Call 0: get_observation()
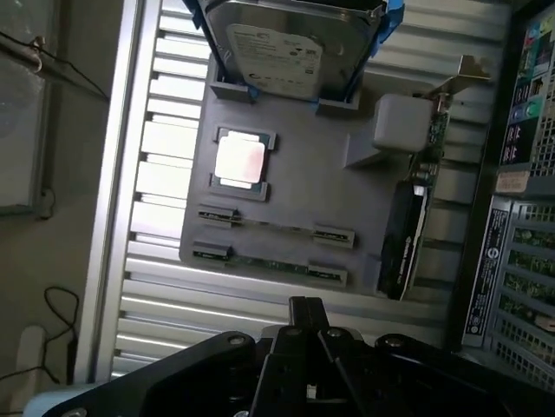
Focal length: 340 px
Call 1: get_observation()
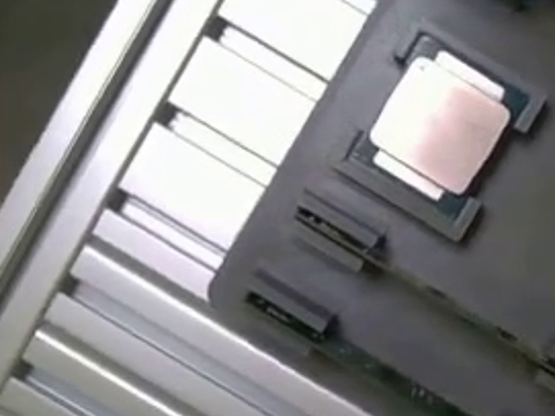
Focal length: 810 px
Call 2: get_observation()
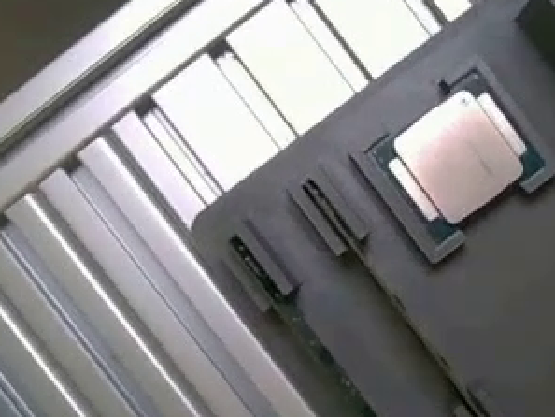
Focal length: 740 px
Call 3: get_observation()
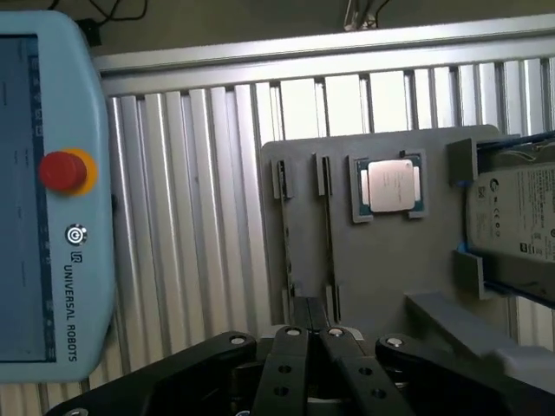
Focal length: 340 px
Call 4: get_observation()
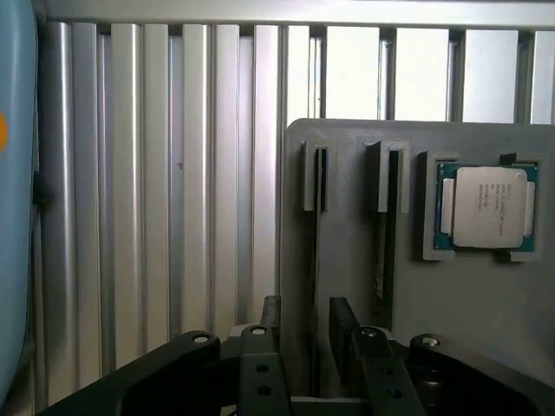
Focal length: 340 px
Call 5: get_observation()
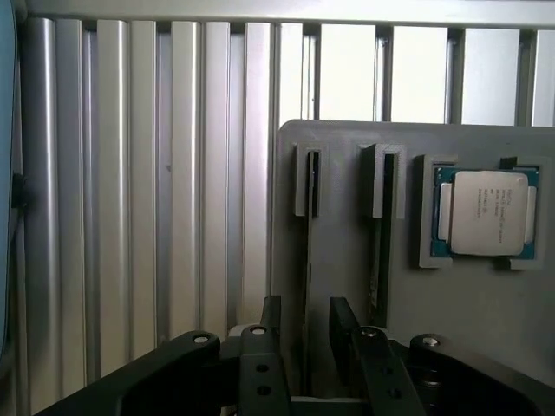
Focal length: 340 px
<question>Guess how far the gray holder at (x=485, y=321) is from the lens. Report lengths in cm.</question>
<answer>18.5</answer>
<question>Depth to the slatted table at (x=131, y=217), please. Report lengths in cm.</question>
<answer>19.0</answer>
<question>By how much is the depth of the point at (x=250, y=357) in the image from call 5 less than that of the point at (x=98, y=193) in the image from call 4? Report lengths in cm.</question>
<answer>10.4</answer>
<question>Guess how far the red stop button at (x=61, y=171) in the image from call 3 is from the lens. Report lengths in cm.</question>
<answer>24.4</answer>
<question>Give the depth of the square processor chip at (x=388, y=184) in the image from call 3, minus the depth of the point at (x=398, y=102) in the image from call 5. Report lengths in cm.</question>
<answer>9.6</answer>
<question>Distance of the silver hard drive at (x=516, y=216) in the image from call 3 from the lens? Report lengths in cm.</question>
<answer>23.0</answer>
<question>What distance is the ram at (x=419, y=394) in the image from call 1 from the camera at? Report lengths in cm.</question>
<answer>30.6</answer>
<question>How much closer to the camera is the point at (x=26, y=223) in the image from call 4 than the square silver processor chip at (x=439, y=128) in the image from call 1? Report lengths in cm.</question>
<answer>13.5</answer>
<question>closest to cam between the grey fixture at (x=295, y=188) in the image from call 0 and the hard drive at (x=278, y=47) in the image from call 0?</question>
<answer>hard drive</answer>
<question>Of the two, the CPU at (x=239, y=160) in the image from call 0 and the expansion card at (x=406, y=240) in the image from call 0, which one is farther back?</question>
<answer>CPU</answer>
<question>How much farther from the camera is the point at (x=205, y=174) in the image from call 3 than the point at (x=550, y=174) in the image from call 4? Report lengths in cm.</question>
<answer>11.7</answer>
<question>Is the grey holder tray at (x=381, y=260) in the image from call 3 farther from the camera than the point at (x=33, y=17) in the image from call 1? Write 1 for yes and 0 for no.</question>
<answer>0</answer>
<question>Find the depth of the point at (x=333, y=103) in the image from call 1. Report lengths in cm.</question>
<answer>32.0</answer>
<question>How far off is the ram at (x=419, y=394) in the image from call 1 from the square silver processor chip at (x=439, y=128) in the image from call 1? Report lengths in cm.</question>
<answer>10.3</answer>
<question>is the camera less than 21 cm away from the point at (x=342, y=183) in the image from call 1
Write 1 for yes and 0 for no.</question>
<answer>0</answer>
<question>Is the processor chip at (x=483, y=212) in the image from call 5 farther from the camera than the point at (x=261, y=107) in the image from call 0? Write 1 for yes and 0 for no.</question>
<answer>0</answer>
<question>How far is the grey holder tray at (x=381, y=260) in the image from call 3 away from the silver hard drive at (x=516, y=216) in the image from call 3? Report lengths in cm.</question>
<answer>10.7</answer>
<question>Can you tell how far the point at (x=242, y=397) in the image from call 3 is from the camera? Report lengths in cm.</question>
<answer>10.2</answer>
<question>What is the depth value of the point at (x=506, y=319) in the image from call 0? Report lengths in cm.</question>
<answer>29.3</answer>
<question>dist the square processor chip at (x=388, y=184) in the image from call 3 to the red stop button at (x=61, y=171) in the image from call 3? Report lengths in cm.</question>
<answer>25.0</answer>
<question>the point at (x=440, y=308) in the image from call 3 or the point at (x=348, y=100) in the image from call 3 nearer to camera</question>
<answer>point at (x=440, y=308) in the image from call 3</answer>
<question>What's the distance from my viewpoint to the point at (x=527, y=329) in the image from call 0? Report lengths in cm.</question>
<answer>26.8</answer>
